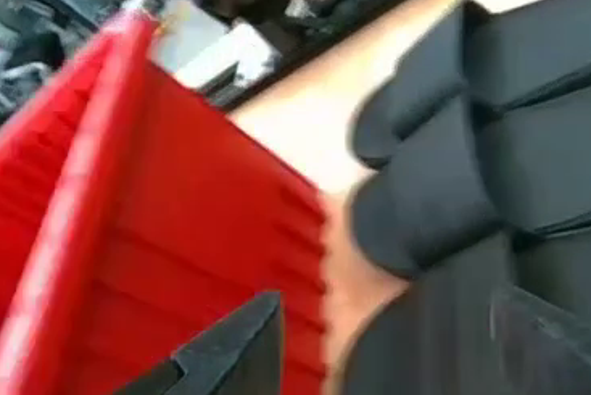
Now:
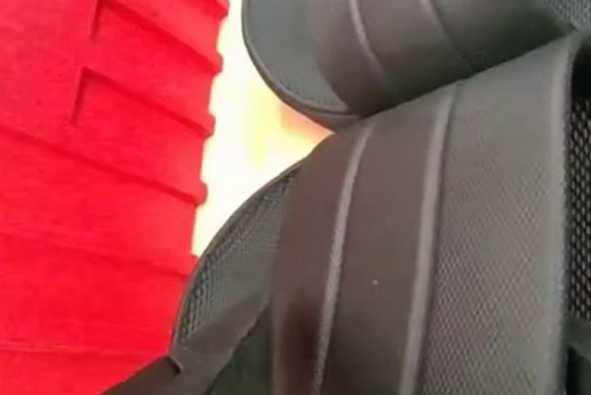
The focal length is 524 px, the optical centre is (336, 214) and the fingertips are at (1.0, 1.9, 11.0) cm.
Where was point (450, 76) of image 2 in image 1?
[463, 246]
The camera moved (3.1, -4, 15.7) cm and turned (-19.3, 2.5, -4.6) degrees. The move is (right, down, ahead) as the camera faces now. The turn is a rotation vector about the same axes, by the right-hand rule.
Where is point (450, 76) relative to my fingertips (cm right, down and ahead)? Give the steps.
Match in image 1: (463, 246)
Lens distortion: small
With the camera's turn undone = (463, 246) rotated by (19.3, -2.5, 4.6) degrees = (447, 76)
Disparity in x = 447 - 450 = -3 px, too small to triangulate
Estimated depth ≈ 12.4 cm
Right of the camera = (x - centre x) · depth / focal length = (450 - 336) · 12.4 / 524 = 2.7 cm
Down from the camera = (y - centre y) · depth / focal length = (76 - 214) · 12.4 / 524 = -3.3 cm
From the fingertips = (right, down, depth) - fingertips = (2.7, -3.3, 12.4) - (1.0, 1.9, 11.0) = (1.7, -5.2, 1.4) cm
If I closed now, would that point be between the fingertips? no
